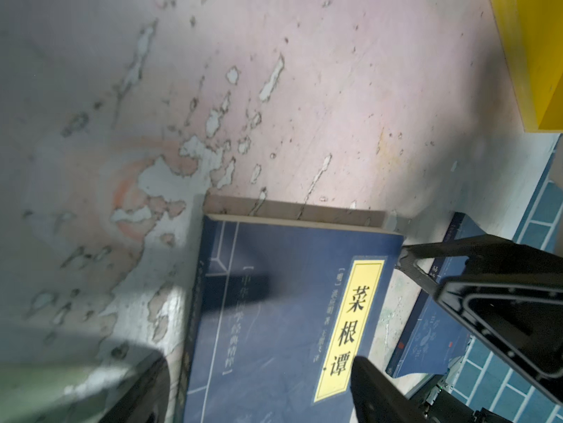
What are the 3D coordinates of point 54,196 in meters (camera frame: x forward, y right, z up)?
(0.056, -0.059, 0.004)

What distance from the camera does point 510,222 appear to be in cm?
51.0

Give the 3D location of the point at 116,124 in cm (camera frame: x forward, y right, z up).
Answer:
(6.2, -4.5, 2.2)

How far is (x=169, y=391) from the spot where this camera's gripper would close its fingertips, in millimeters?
37

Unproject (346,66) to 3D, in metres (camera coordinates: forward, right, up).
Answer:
(0.113, 0.028, 0.059)

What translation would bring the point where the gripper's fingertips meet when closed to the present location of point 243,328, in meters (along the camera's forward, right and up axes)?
(0.001, -0.005, 0.015)

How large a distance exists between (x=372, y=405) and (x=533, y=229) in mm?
797

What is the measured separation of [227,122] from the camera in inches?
3.25

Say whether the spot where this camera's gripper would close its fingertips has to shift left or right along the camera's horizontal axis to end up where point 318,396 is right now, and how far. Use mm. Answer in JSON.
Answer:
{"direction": "right", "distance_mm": 31}

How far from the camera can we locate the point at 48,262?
0.057m

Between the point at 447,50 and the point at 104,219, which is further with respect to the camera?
the point at 447,50

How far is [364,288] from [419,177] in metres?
0.102

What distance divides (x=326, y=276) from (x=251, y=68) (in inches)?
3.38

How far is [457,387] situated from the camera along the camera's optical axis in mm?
696

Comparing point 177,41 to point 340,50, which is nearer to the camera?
point 177,41

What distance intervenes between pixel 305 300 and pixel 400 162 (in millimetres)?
112

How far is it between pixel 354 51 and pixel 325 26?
0.021 meters

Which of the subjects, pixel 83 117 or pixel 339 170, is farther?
pixel 339 170

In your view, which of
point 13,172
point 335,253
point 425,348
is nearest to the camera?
point 13,172

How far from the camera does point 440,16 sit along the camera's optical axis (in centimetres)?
15.1

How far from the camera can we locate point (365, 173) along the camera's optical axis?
144 mm

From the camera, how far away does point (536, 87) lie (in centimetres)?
27.2

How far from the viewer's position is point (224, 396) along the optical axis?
91mm

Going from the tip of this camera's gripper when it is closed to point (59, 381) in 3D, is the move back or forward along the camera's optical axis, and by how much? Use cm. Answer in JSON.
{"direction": "back", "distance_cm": 2.5}

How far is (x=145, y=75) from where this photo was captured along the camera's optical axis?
6.4 centimetres

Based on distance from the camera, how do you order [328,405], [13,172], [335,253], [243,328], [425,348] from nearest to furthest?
[13,172], [243,328], [335,253], [328,405], [425,348]

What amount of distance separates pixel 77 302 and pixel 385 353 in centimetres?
28.3
